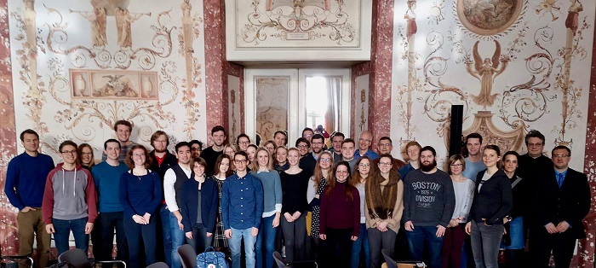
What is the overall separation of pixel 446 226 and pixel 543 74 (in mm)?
2787

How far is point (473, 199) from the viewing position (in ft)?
11.6

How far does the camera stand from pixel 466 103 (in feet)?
15.2

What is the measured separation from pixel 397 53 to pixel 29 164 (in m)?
5.04

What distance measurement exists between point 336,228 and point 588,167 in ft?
12.7

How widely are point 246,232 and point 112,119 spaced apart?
275 cm

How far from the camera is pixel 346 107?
5.62m

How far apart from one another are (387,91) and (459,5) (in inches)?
61.1

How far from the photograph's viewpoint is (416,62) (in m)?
4.64

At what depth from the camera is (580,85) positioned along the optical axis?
4430mm

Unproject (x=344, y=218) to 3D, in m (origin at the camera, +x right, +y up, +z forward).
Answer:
(0.50, -0.91, 3.40)

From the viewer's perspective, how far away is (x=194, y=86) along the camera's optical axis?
4.73m

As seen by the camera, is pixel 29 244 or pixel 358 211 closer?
pixel 358 211

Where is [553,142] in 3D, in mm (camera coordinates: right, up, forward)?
(3653, -116, 4543)

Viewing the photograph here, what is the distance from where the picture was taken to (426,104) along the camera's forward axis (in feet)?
15.4

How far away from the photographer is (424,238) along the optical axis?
3.62 meters

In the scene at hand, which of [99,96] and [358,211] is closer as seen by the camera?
[358,211]

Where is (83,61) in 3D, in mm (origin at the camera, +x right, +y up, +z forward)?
(-3068, 1031, 4543)

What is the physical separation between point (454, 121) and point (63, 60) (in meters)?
5.56

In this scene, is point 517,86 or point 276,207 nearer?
point 276,207

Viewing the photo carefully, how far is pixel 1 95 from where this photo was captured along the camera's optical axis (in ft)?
14.5
